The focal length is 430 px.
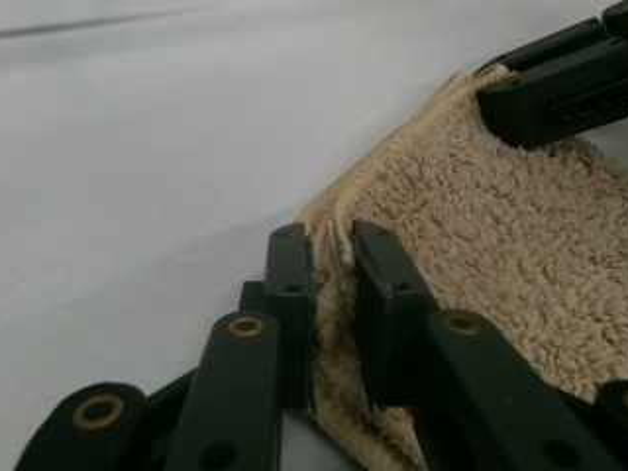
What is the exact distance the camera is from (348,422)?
0.273ft

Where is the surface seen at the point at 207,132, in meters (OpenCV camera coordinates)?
(-0.033, -0.032, 0.130)

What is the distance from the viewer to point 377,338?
0.077m

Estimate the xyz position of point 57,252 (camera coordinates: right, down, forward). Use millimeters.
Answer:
(-64, 4, 101)

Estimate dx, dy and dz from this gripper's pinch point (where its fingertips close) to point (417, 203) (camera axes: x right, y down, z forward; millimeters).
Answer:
(26, -16, 2)

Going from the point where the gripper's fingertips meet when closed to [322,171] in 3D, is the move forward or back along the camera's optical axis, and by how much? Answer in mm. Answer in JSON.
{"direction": "forward", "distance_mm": 22}

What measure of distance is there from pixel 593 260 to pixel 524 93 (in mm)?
53

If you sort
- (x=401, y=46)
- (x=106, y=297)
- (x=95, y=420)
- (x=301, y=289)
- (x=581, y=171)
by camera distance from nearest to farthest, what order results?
1. (x=95, y=420)
2. (x=301, y=289)
3. (x=106, y=297)
4. (x=581, y=171)
5. (x=401, y=46)

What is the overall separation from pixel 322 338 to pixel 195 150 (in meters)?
0.071

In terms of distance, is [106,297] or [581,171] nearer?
[106,297]

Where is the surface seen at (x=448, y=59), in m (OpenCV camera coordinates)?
(0.056, -0.073, 0.182)

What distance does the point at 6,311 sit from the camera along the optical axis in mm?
92

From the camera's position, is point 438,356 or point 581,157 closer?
point 438,356

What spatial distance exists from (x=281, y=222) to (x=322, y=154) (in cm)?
3.1

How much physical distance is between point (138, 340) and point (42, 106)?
0.249ft

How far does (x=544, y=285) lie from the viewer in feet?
0.371

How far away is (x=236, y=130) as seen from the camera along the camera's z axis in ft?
0.440

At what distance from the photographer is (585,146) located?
0.525 feet

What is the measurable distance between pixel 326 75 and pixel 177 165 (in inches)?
2.69

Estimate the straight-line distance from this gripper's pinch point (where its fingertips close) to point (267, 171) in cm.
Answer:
3.5

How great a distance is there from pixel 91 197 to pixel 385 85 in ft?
0.367

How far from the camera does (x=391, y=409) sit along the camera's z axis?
0.085 metres

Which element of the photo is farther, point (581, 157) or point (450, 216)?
point (581, 157)

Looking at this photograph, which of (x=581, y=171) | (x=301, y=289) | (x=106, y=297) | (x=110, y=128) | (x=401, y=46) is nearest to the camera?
(x=301, y=289)

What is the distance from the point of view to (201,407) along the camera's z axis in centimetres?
5.1

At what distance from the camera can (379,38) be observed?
0.176 meters

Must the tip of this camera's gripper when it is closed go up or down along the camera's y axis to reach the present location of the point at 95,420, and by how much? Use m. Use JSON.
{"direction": "down", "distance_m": 0.016}
